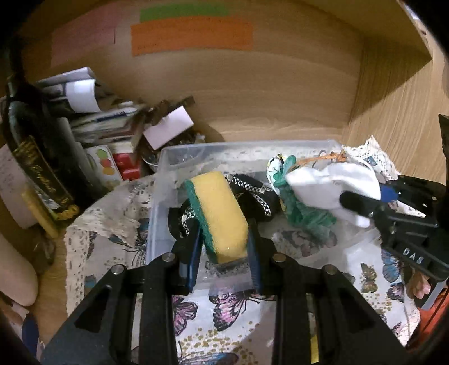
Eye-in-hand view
Estimate the distance between the camera and the yellow-green sponge.
Answer: ~10.9 centimetres
How far is the butterfly-print cloth at (x=222, y=328) from where the picture was taken?
Answer: ~11.4 centimetres
The yellow-green sponge: how wide?
Answer: ~2.9 centimetres
